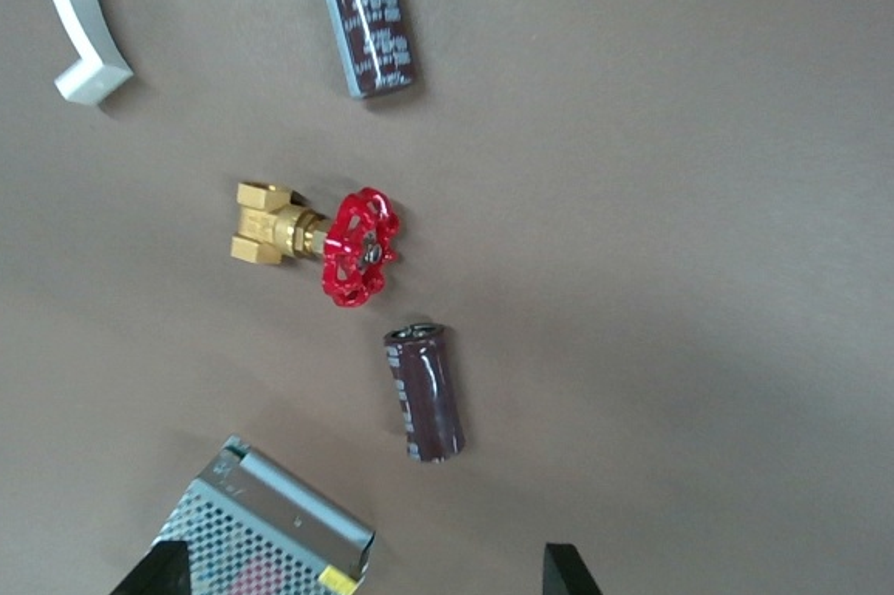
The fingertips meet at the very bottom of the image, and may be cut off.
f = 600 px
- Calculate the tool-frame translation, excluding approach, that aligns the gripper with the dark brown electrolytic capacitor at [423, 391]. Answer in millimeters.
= right by 19; up by 32
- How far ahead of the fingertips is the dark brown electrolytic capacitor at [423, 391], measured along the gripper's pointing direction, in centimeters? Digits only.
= 12.2
